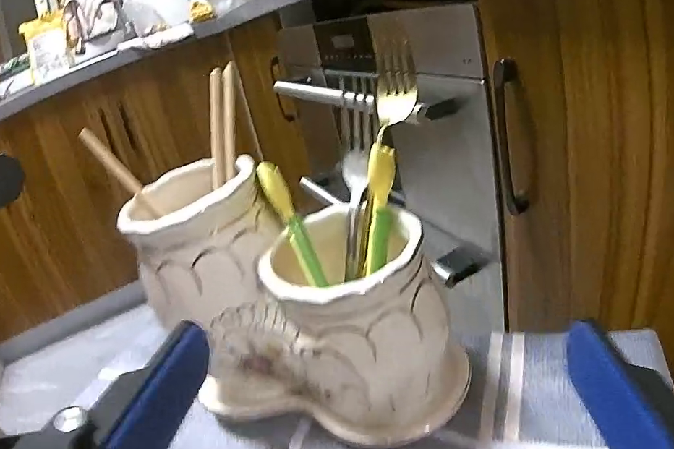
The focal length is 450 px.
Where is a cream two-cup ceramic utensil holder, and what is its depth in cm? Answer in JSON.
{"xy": [366, 356], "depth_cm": 18.9}
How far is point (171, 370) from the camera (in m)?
0.085
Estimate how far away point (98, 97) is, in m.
1.076
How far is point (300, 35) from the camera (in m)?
0.754
